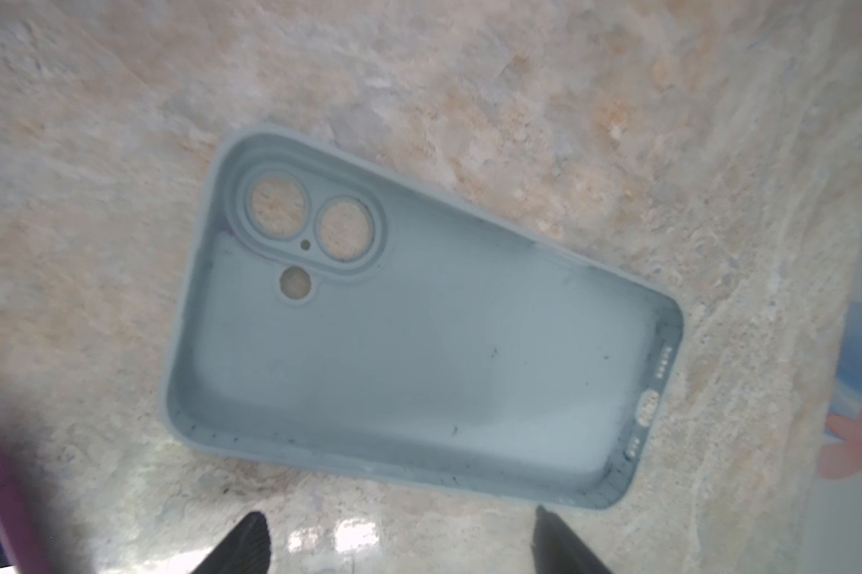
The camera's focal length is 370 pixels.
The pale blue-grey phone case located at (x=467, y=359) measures eight centimetres across.
